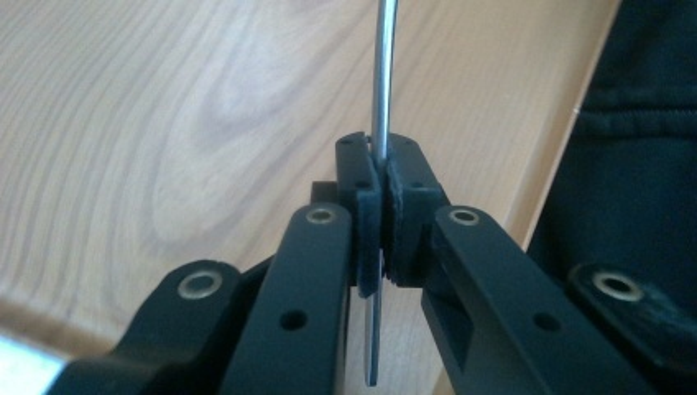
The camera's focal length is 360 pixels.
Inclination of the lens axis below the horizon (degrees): 76
